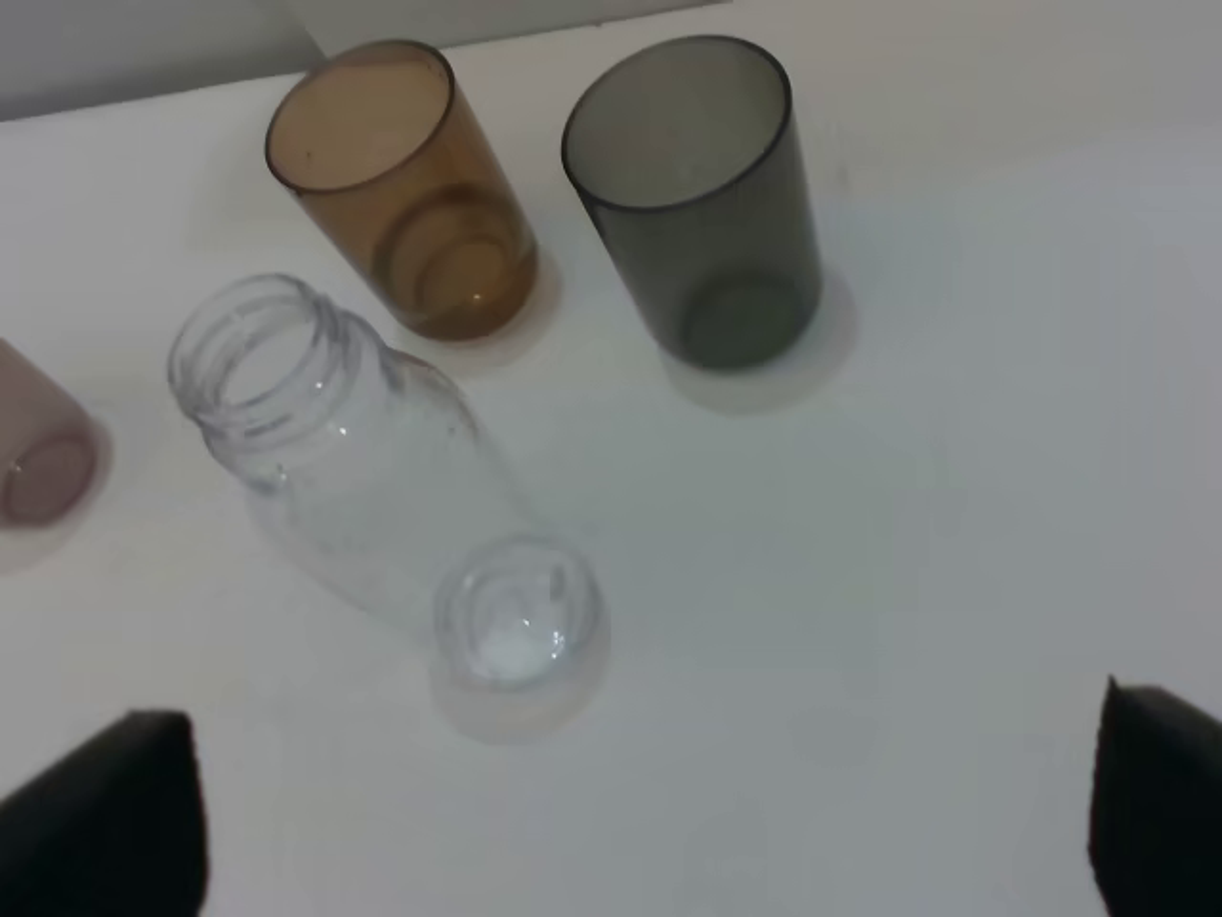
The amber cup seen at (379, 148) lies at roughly 0.432 metres from the camera.
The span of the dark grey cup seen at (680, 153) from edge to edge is 0.067 metres.
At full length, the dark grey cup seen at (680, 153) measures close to 0.109 metres.
